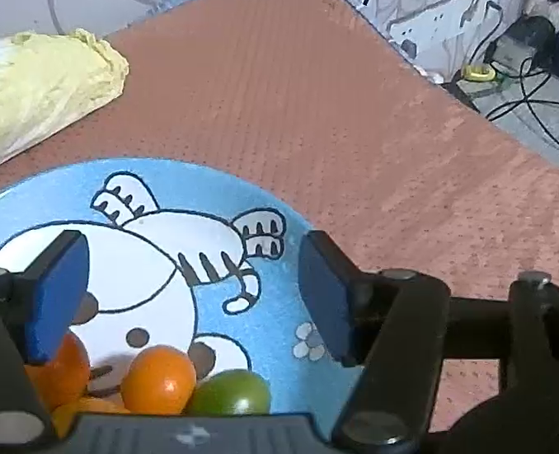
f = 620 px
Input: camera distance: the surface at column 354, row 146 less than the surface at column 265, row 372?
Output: nope
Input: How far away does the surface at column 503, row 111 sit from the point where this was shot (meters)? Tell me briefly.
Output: Estimated at 1.064 meters.
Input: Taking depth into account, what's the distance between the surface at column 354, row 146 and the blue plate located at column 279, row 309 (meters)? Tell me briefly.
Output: Just about 0.144 meters.
